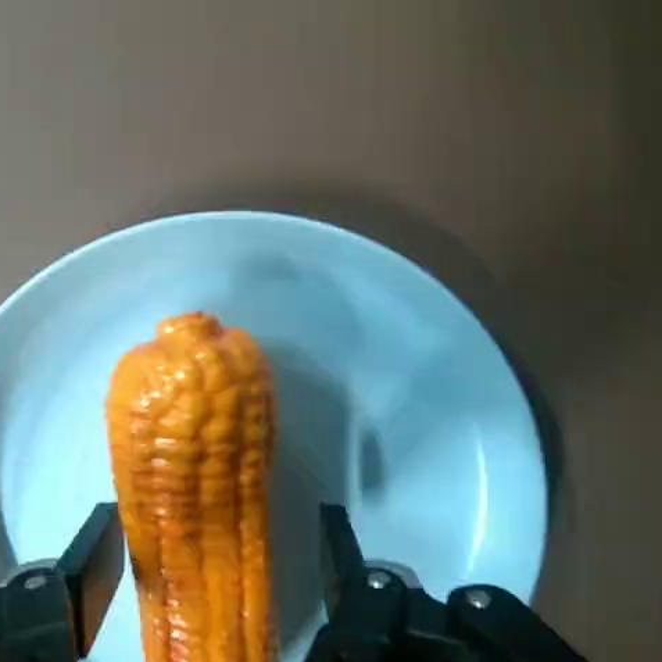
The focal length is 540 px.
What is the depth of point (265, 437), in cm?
13.9
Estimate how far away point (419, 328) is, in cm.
16.4
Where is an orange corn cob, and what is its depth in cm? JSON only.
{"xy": [190, 419], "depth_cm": 12.8}
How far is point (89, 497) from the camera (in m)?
0.172
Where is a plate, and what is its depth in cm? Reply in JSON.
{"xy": [407, 423], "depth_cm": 17.3}
